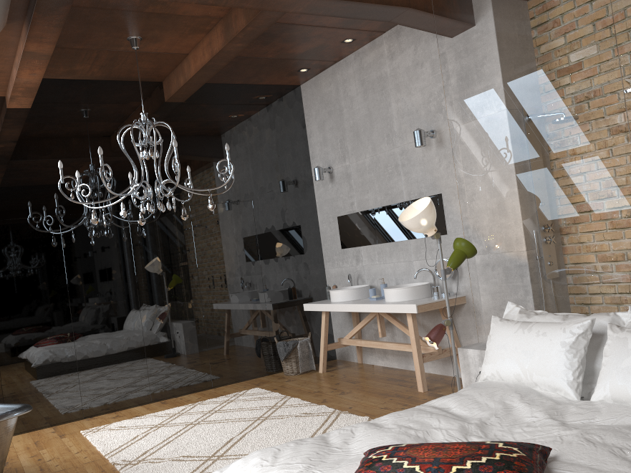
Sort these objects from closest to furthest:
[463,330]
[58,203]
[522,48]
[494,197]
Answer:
[522,48] → [494,197] → [463,330] → [58,203]

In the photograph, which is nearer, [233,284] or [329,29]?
[329,29]

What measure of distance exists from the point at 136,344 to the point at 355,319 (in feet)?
7.69

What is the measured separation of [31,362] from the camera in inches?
239

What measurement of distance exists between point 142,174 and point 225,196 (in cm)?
182

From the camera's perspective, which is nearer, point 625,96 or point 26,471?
point 625,96

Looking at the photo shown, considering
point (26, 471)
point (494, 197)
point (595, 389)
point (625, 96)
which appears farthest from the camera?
point (26, 471)

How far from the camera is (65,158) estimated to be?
20.9 feet

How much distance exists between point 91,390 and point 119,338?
55 cm

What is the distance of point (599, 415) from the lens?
2842mm

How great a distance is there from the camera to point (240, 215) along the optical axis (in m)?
7.24

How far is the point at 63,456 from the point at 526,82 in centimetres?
437

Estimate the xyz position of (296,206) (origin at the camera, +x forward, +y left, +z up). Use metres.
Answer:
(7.60, 0.22, 0.36)

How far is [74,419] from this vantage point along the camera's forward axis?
621cm

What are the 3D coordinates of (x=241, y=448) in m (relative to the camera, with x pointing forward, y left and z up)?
(4.49, 0.52, -1.49)

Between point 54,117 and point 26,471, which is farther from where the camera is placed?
point 54,117

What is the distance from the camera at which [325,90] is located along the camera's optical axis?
287 inches

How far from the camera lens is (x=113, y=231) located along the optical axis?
21.5ft

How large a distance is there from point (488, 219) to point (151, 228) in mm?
3743

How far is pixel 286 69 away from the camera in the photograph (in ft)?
23.2

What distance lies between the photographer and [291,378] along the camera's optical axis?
689cm

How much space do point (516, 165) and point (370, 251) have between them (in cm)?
284

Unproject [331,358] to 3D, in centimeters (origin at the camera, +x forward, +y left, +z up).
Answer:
(765, -19, -147)
